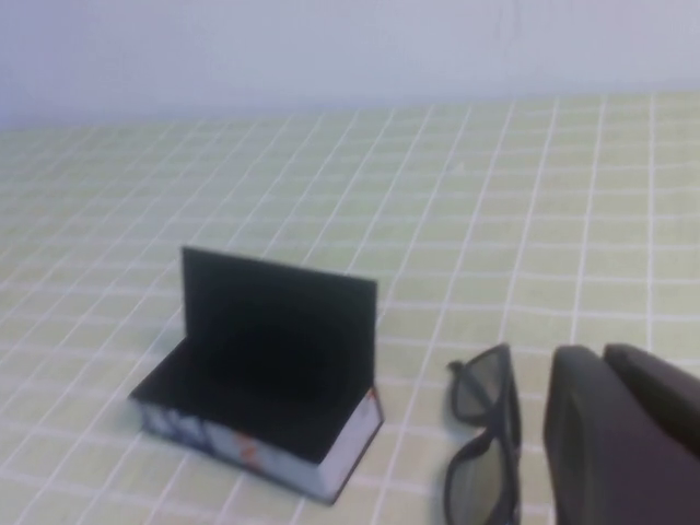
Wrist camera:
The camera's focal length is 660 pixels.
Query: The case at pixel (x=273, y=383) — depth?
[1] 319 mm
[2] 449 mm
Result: 2
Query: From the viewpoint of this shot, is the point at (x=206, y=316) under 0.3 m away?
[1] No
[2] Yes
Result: 1
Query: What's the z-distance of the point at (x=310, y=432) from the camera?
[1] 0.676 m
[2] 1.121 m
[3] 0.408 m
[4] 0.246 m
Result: 3
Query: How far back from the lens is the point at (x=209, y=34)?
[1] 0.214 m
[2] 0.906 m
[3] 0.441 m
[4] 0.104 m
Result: 2
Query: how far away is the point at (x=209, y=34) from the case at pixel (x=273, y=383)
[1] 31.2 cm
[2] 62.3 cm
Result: 2
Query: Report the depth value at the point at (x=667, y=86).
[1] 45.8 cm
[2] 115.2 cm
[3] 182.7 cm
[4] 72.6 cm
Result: 4
